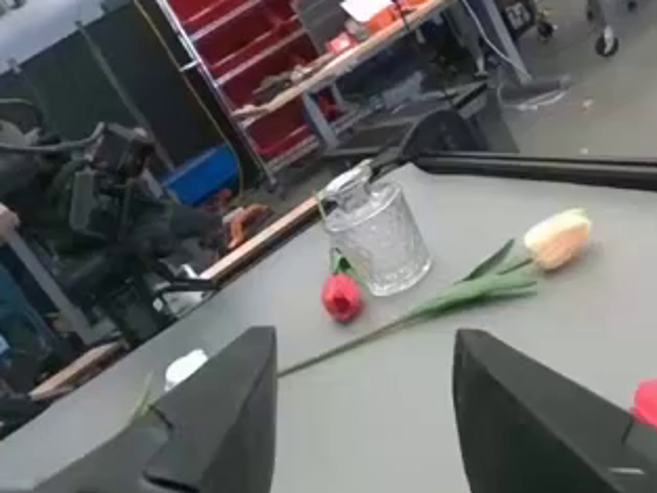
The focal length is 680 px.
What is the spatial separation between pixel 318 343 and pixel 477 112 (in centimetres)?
200.9

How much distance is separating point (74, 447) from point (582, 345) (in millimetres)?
445

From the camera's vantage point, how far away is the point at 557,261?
46.3cm

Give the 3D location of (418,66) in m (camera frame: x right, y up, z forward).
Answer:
(0.494, 0.996, 3.751)

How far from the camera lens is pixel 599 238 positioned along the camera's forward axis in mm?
473

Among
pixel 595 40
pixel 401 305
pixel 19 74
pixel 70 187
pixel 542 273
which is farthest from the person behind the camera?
pixel 19 74

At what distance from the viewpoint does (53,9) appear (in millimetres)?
4461

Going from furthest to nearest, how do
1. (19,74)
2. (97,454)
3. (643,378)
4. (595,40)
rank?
1. (19,74)
2. (595,40)
3. (643,378)
4. (97,454)

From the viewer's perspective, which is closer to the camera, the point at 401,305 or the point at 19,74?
the point at 401,305

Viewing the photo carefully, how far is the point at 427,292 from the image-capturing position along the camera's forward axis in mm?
538

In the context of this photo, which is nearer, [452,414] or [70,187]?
[452,414]

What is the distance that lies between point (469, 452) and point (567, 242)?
386 mm

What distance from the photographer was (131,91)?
4.449m

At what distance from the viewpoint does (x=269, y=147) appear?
456.0 centimetres

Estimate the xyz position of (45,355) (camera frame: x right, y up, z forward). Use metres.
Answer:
(-1.178, -0.453, 2.786)

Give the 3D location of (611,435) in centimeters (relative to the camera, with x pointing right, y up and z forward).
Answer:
(2.9, -1.9, 7.1)

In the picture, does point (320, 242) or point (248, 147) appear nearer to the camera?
point (320, 242)

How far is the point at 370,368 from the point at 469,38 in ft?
13.852

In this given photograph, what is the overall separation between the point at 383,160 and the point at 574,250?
0.408m

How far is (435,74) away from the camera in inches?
150.48

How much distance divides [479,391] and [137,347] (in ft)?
2.268

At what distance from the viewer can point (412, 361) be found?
18.35 inches

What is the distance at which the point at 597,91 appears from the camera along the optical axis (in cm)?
323.9
